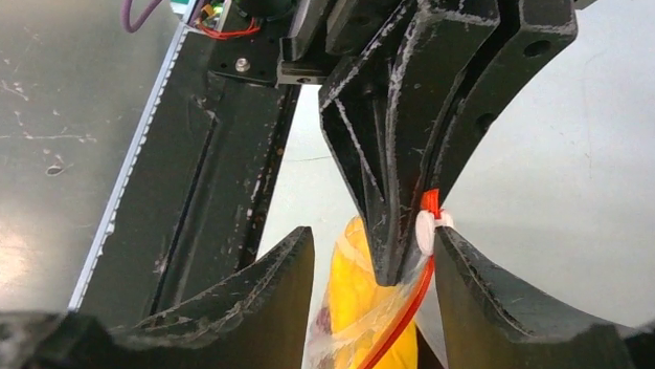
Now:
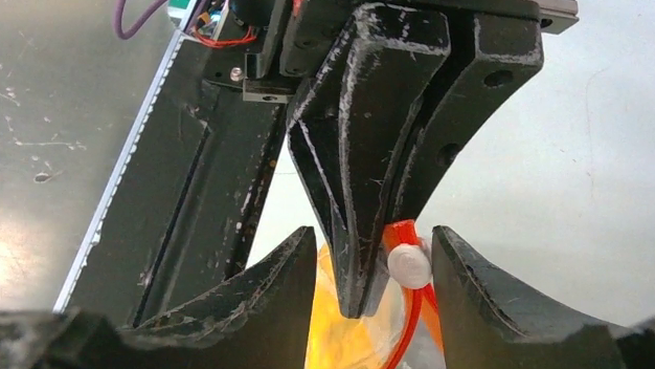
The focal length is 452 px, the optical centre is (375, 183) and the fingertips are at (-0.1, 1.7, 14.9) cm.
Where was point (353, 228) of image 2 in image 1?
[395, 197]
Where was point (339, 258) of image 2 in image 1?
[374, 230]
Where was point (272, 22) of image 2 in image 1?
[313, 5]
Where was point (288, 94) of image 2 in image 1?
[319, 76]
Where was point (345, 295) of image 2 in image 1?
[383, 263]
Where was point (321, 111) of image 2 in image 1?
[359, 89]
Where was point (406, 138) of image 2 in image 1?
[448, 108]
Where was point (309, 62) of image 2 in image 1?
[356, 39]
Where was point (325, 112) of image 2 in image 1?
[364, 90]
